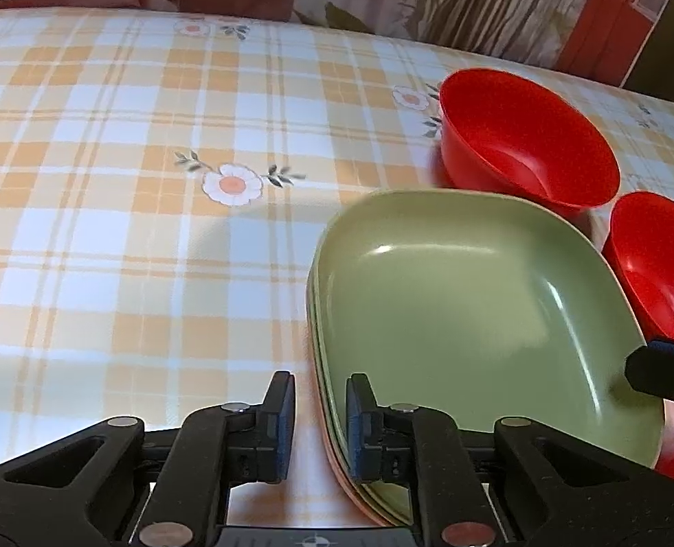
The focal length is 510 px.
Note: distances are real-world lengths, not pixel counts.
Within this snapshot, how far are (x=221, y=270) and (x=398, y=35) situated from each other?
14.54 inches

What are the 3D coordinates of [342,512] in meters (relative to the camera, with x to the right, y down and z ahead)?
(0.003, 0.090, 0.179)

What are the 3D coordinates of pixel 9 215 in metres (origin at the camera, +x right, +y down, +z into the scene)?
(-0.161, -0.028, 0.215)

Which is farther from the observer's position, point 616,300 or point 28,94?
point 28,94

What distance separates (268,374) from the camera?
0.205 meters

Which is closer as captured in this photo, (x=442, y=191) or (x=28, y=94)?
(x=442, y=191)

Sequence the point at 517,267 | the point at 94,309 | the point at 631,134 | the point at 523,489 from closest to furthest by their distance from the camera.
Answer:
the point at 523,489
the point at 94,309
the point at 517,267
the point at 631,134

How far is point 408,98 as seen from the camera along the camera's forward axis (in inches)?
13.53

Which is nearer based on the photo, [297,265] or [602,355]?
[602,355]

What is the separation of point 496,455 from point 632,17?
55.9 centimetres

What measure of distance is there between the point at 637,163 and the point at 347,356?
34.2 centimetres

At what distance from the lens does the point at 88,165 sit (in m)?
0.245

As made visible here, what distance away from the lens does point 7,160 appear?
23.4cm

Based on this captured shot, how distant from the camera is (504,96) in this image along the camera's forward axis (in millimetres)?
303

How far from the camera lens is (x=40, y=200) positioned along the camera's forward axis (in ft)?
0.740

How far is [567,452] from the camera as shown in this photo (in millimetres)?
82

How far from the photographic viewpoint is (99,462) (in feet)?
0.251

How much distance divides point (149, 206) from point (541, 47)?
441 mm

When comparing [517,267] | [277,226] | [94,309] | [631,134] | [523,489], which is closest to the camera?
[523,489]

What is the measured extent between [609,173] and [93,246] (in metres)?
0.283

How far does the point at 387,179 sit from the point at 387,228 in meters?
0.081

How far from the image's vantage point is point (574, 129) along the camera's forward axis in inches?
11.64

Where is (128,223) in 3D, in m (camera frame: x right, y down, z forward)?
(-0.099, -0.024, 0.230)
